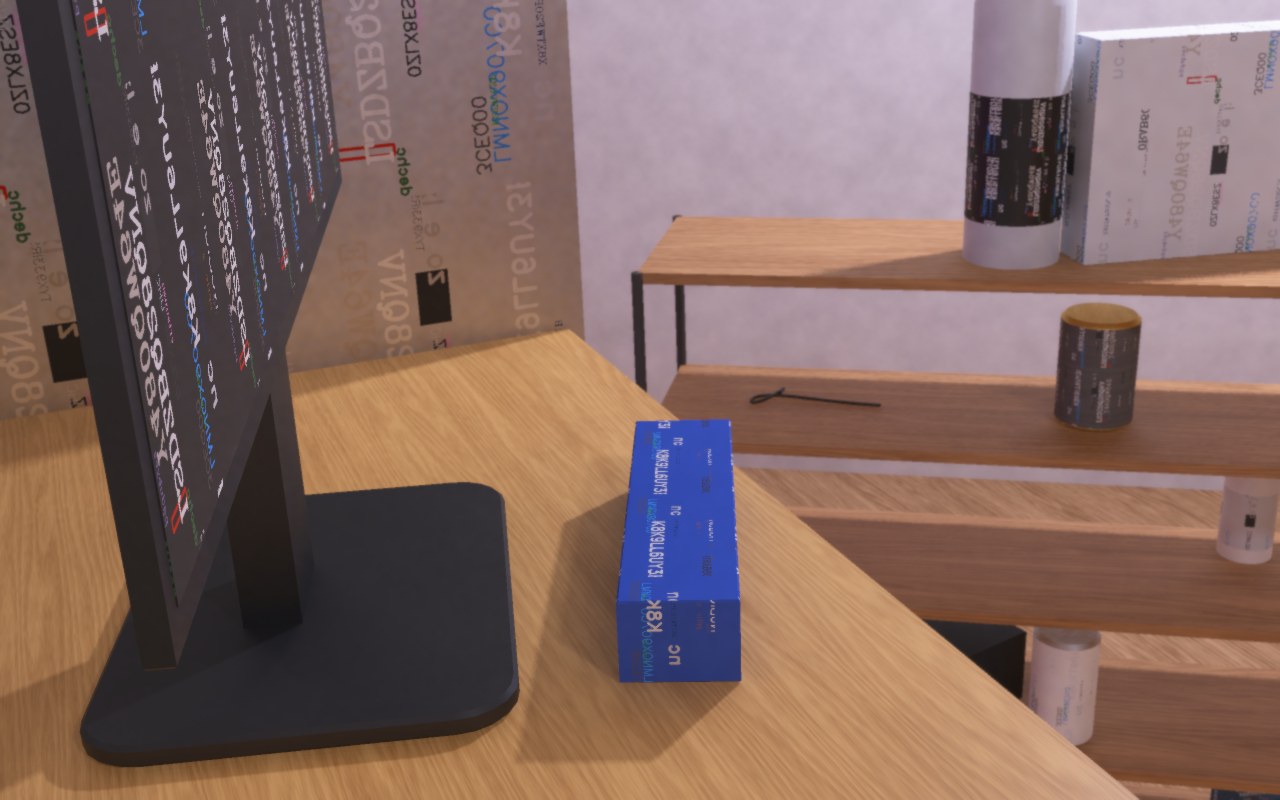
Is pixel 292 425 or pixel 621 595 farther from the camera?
pixel 292 425

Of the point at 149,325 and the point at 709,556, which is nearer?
the point at 149,325

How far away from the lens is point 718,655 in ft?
1.872

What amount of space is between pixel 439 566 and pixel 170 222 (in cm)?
31.5

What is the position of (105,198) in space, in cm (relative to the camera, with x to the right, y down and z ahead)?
(-11.6, -4.4, 30.8)

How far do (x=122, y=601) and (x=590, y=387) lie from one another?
0.333 m

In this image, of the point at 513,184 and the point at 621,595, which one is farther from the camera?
the point at 513,184

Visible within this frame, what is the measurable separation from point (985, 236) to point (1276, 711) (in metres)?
0.635

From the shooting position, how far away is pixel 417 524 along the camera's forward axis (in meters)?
0.699

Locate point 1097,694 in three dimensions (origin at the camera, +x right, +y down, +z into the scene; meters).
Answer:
(0.499, 0.321, 1.550)

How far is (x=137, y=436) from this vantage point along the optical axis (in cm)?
32.0

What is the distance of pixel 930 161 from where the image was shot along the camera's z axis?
269.4cm

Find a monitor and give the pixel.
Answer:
(183,386)

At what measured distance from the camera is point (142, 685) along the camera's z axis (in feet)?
1.873

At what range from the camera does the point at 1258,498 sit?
1.435 metres

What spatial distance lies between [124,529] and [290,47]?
375 millimetres

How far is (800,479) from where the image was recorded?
2936mm

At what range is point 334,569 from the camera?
2.159 feet
